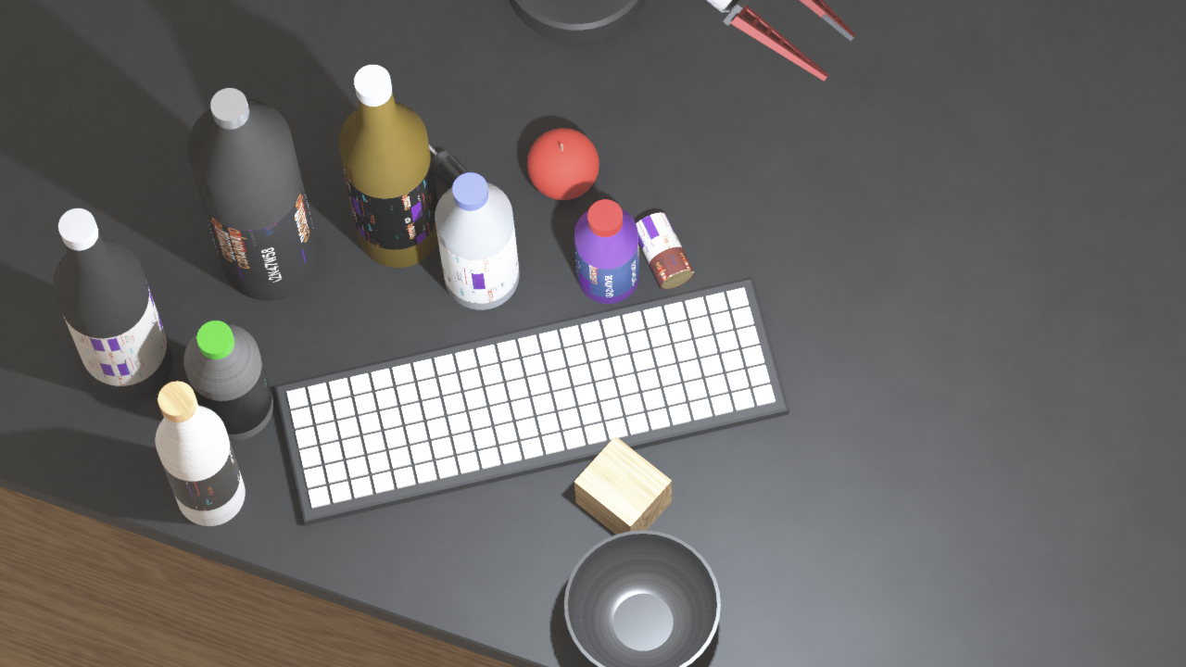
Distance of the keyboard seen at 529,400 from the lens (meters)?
Around 3.2 metres.
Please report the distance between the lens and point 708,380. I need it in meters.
Close to 3.2 metres.
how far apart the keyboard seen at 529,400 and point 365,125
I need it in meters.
It comes to 0.3 metres.
